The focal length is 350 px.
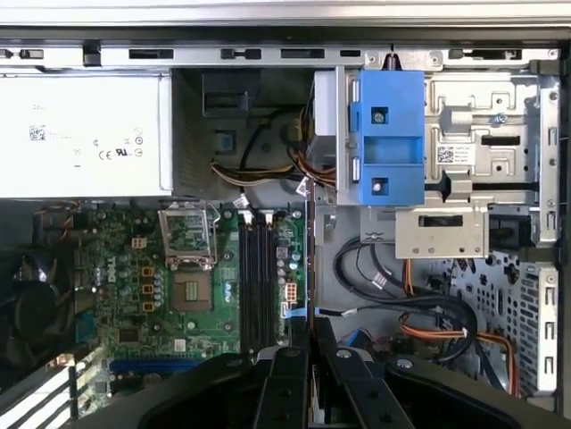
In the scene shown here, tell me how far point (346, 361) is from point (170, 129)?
17.8 centimetres

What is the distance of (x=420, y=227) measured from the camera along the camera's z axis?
0.225 meters

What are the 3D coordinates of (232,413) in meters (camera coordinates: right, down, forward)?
(-0.016, 0.057, 0.103)

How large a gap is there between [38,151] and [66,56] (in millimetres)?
62

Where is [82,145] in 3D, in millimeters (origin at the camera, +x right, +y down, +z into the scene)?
(-130, -47, 224)

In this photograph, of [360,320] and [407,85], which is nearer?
[407,85]

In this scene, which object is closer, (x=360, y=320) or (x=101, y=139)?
(x=101, y=139)

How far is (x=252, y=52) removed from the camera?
0.702 feet

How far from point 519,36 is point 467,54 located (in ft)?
0.102

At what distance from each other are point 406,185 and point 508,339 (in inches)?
6.26

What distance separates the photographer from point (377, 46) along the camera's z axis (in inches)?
8.46

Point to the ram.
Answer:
(310, 259)

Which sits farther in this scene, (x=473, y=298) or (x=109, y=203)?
(x=109, y=203)

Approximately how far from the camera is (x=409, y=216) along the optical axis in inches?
8.86

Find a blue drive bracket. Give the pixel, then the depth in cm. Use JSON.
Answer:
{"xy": [385, 138], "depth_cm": 21.9}

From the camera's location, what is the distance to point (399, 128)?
0.214m

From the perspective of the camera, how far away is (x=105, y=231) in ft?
1.203

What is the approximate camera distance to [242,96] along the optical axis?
22.6 centimetres

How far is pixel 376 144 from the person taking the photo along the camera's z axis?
22.0 cm
